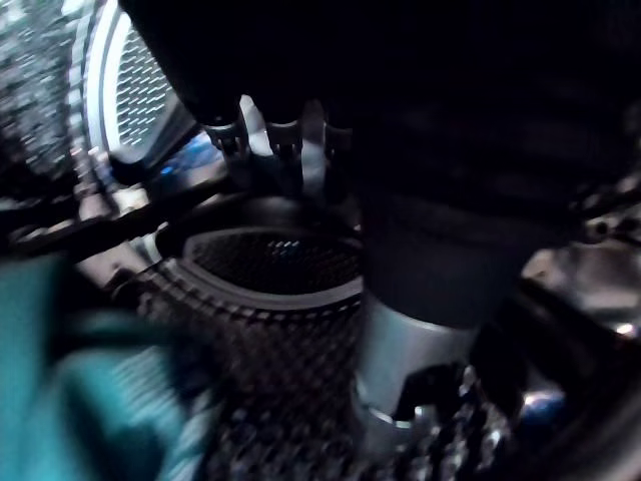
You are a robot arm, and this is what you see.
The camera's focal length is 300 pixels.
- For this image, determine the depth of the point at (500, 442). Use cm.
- Around 12.8 cm.
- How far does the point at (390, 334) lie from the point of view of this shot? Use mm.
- Depth: 72 mm.
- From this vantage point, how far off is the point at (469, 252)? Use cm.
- Around 5.8 cm.
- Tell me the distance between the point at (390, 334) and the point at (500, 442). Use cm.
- It comes to 10.1 cm.
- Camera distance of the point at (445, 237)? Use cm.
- Depth: 5.8 cm.
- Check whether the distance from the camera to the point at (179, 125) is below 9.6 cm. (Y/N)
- N
